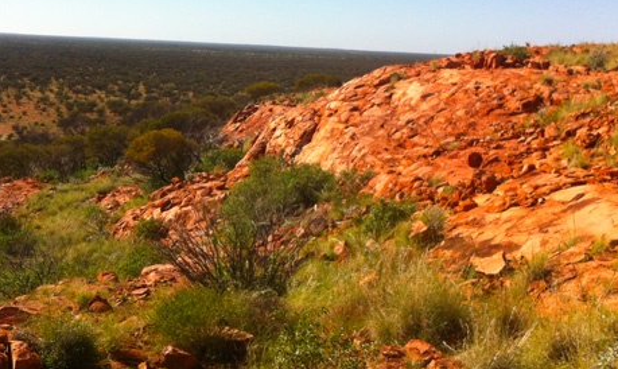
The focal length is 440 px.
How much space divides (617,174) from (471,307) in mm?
3013

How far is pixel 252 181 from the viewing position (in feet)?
30.7

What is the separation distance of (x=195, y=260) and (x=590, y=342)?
367cm

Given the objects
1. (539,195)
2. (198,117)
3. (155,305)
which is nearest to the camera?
(155,305)

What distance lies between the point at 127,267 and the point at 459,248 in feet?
15.8

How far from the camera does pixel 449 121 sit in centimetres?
914

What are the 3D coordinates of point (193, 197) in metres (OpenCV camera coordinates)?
(-2.69, 0.30, 10.09)

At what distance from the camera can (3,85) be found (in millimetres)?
46668

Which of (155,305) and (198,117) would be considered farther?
(198,117)

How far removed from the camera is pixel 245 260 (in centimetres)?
496

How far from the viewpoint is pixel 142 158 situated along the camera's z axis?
46.7ft

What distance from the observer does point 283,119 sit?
537 inches

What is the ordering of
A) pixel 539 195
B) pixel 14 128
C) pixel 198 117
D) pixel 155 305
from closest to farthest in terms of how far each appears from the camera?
pixel 155 305 → pixel 539 195 → pixel 198 117 → pixel 14 128

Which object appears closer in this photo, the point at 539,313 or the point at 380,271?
the point at 539,313

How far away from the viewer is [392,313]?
3576 mm

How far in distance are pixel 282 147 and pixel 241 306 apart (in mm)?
8499

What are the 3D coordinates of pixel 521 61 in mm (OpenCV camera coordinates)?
(5090, -2959, 11014)

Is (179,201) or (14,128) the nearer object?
(179,201)

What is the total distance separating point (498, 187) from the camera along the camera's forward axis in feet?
20.1

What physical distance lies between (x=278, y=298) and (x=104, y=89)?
50.4 meters

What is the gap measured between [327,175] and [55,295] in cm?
533

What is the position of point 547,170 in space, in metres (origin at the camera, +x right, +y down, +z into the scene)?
(3.19, -0.19, 6.16)

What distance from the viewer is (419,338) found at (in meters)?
3.42
